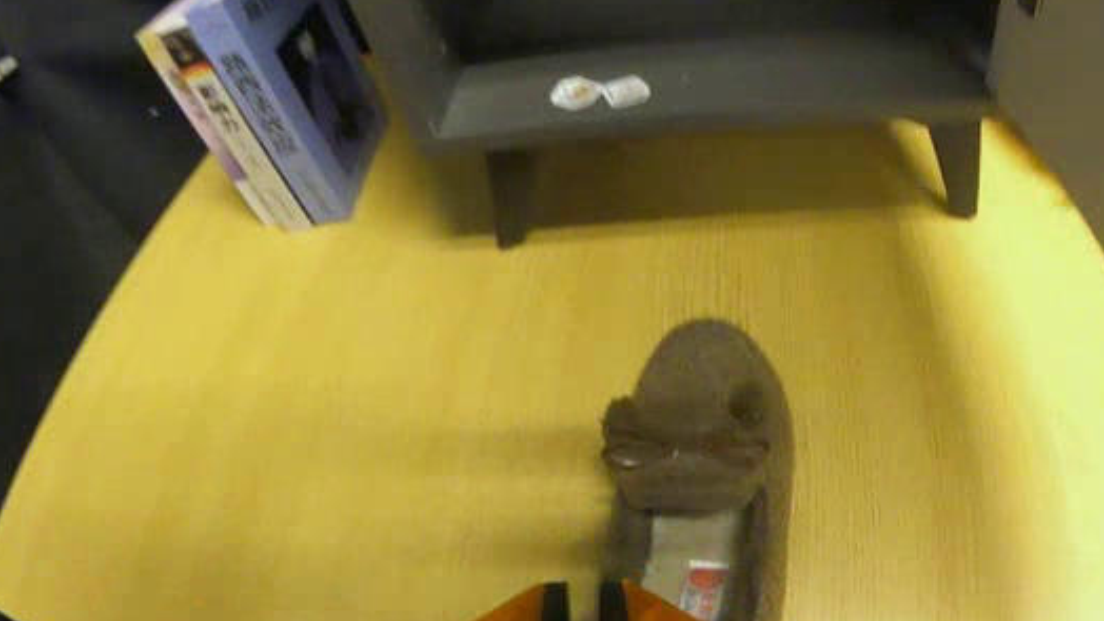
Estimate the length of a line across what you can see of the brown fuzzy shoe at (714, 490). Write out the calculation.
True size: about 7.8 cm
Edges: (618, 490), (789, 490)
Apparent size = 789 - 618 = 171 px
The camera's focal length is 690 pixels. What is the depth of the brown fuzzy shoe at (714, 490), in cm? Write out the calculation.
Depth = focal length * true size / apparent size = 690 * 7.8 / 171 = 31.5 cm
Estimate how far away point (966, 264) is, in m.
0.412
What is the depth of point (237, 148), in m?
0.503
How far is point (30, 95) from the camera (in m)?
0.680
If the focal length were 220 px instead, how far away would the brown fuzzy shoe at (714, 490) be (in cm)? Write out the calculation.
Depth = focal length * true size / apparent size = 220 * 7.8 / 171 = 10.0 cm
